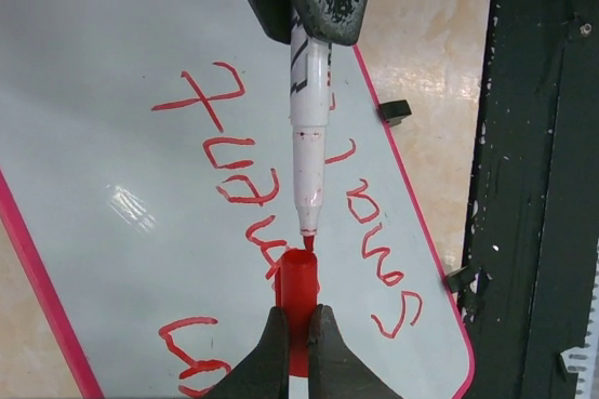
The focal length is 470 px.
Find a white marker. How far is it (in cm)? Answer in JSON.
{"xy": [310, 51], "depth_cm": 11.0}
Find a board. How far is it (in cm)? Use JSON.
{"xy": [119, 103], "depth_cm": 21.3}
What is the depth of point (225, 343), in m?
0.224
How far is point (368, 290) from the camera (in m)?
0.308
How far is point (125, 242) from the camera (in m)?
0.200
